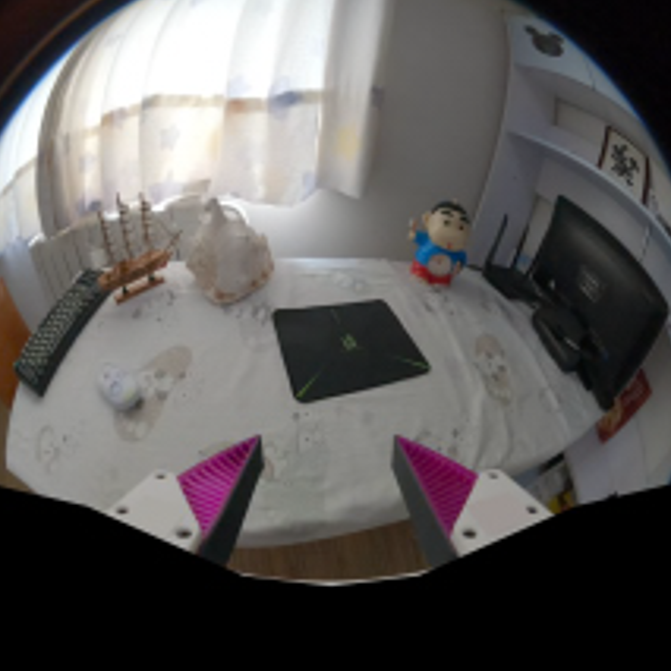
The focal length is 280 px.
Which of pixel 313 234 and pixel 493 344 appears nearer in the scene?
pixel 493 344

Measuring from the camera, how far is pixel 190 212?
2.161 feet

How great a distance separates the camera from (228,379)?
1.306ft

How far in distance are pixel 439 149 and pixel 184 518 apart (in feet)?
3.26

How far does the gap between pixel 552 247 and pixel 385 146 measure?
601 millimetres

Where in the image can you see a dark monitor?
(603, 294)

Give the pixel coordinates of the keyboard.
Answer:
[64, 326]

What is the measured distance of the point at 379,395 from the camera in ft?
1.41

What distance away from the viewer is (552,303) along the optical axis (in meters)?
0.66

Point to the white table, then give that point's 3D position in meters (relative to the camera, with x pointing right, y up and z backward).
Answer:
(294, 426), at (-0.057, -0.127, -0.366)

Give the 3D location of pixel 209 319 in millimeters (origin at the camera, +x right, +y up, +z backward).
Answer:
(-235, 30, -478)

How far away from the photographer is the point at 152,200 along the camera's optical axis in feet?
1.86

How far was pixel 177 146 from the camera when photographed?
1.761 ft

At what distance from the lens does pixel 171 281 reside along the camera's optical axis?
54.0cm

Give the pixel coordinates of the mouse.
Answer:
(130,385)

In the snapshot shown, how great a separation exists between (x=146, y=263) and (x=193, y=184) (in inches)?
14.04

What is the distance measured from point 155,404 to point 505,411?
1.971 ft

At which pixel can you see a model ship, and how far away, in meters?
[130, 250], 0.434 meters

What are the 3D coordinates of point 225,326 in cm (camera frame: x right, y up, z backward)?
(-20.0, 1.7, -47.4)

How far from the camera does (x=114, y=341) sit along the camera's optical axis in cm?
39.2

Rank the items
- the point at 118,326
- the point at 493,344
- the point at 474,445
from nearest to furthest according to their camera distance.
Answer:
1. the point at 474,445
2. the point at 118,326
3. the point at 493,344

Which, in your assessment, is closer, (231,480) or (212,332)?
(231,480)
